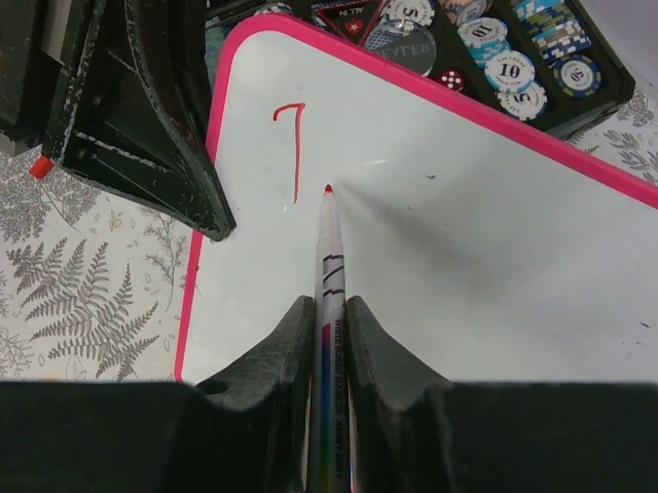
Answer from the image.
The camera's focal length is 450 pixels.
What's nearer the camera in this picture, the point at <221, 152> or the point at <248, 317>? The point at <221, 152>
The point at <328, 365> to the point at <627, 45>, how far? Roughly 46 centimeters
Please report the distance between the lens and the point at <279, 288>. Roughly 24 centimeters
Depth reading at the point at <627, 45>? Roughly 41 centimeters
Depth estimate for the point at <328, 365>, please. Roughly 12 centimeters
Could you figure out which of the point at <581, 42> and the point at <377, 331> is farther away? The point at <581, 42>
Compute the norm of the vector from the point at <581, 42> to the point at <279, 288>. Roughly 32 centimeters
